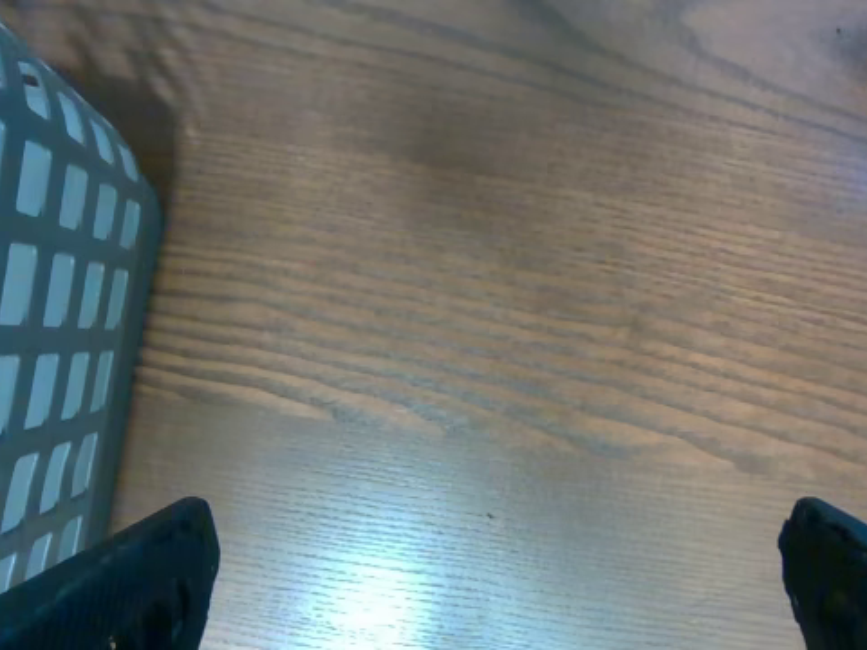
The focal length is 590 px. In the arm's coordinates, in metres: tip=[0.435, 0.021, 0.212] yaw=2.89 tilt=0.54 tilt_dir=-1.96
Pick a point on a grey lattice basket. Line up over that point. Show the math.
Grey lattice basket: at (33, 204)
Going straight down, the gripper lands at: (459, 422)
Offset right in the picture ~ -0.141 m
Offset up in the picture ~ 0.079 m
Picture right, in the arm's axes = (cos(yaw), sin(yaw)) = (cos(2.89), sin(2.89)) = (-0.969, 0.249)
Picture up, in the arm's axes = (-sin(yaw), cos(yaw)) = (-0.249, -0.969)
Move = offset right * picture right + offset up * picture up = -0.141 * (-0.969, 0.249) + 0.079 * (-0.249, -0.969) = (0.117, -0.112) m
New position = tip + move = (0.435, 0.021) + (0.117, -0.112) = (0.552, -0.091) m
Length of the move = sqrt(0.117**2 + (-0.112)**2) = 0.162 m
Lined up to begin with (within 0.02 m)? 0.162 >= 0.02, so no
